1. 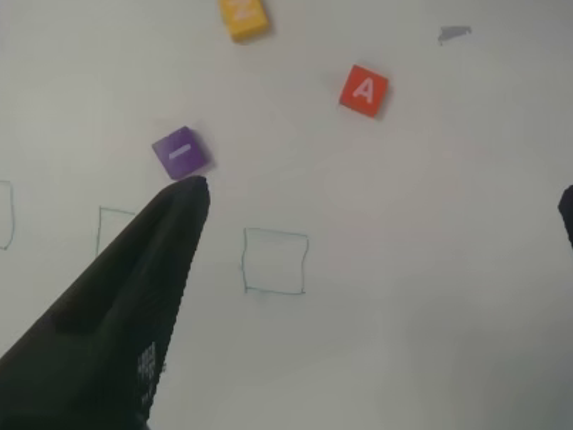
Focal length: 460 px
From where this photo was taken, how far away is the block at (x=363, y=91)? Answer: 35.0 centimetres
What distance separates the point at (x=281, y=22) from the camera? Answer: 36.8 centimetres
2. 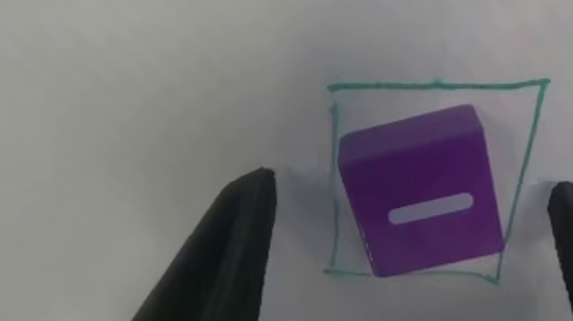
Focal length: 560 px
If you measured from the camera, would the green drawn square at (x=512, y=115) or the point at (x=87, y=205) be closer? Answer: The green drawn square at (x=512, y=115)
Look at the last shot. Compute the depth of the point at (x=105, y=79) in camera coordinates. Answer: 12.7 centimetres
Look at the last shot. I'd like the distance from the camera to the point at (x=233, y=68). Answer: 12.3 centimetres
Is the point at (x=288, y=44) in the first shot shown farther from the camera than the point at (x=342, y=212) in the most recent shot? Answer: Yes
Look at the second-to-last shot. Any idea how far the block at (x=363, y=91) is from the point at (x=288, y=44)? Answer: 7.1 centimetres
